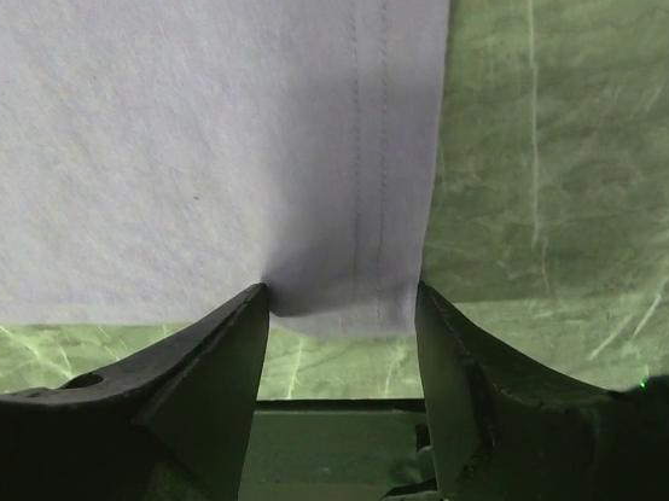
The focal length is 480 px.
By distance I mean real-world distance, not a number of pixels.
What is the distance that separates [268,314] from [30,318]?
4.12 inches

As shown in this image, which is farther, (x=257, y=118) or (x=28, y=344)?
(x=28, y=344)

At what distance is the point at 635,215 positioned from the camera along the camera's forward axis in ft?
0.395

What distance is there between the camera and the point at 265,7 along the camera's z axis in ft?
0.323

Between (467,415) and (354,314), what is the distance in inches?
3.40

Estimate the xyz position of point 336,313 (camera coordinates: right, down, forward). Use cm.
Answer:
(0.1, 2.1, 16.2)

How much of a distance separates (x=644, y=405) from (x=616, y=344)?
142 mm

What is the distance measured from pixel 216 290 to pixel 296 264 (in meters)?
0.032

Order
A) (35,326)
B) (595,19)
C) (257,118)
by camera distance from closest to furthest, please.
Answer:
1. (595,19)
2. (257,118)
3. (35,326)

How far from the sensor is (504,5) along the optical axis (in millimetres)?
92

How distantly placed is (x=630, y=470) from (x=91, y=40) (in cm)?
12.5

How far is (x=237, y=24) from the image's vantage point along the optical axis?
10.2 centimetres

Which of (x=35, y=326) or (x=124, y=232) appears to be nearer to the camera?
(x=124, y=232)

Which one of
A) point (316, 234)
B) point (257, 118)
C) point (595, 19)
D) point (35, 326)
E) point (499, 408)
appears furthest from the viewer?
point (35, 326)

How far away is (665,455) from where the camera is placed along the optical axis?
3.2 centimetres

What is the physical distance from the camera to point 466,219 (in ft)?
0.421

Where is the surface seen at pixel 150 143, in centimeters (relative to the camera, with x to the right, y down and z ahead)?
(-4.8, -2.8, 12.6)

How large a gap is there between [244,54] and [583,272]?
4.34 inches

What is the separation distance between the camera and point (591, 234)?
4.97 inches

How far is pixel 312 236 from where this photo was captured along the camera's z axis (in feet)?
0.458

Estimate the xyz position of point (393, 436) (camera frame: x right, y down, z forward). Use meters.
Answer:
(0.026, 0.082, 0.209)

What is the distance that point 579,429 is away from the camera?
43 millimetres

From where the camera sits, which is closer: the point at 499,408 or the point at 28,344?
the point at 499,408
